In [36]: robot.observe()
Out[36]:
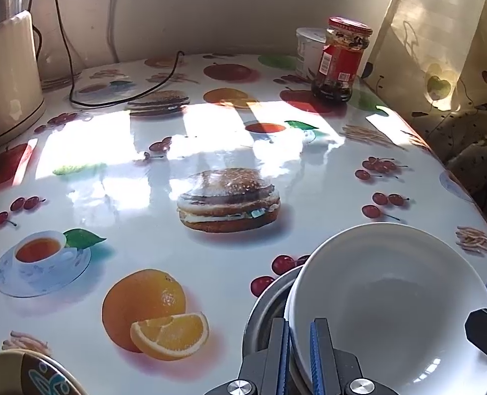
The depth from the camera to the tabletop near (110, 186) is 288 mm.
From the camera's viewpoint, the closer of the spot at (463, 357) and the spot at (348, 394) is the spot at (348, 394).
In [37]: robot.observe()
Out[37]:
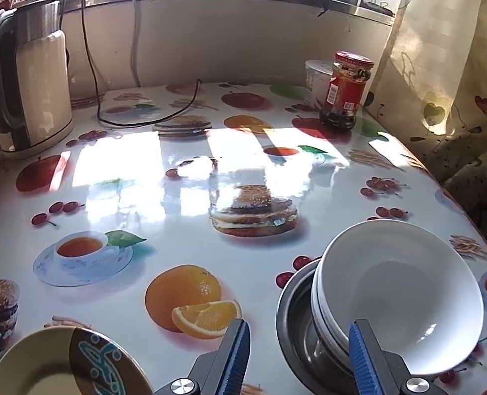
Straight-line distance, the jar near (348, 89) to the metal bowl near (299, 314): 395 mm.
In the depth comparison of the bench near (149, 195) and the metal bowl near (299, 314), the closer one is the metal bowl.
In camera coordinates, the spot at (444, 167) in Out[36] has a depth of 366 mm.
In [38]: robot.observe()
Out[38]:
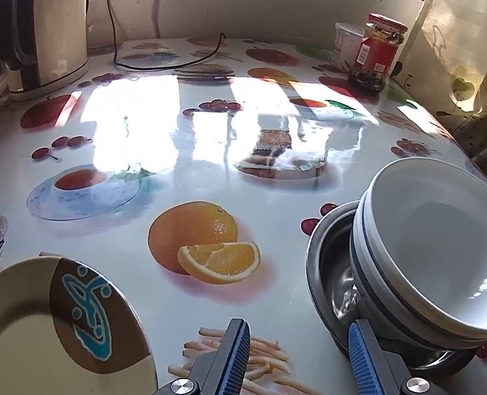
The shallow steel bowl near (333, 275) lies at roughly 176 mm from the camera.
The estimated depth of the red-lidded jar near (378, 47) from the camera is 404 mm.
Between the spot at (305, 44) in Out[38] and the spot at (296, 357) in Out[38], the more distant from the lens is the spot at (305, 44) in Out[38].
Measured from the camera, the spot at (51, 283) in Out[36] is 208 mm away.
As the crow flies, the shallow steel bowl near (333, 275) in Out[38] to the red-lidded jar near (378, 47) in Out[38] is 397 mm.
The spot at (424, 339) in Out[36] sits 131 mm from the camera.
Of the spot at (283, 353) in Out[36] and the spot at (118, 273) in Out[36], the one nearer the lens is the spot at (283, 353) in Out[36].
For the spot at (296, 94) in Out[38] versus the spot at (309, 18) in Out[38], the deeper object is the spot at (309, 18) in Out[38].
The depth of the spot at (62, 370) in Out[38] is 120 mm.
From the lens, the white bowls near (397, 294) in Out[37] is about 174 mm away.
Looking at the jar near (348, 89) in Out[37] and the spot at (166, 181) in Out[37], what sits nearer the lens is the spot at (166, 181) in Out[37].
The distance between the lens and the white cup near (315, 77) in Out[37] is 528 mm.
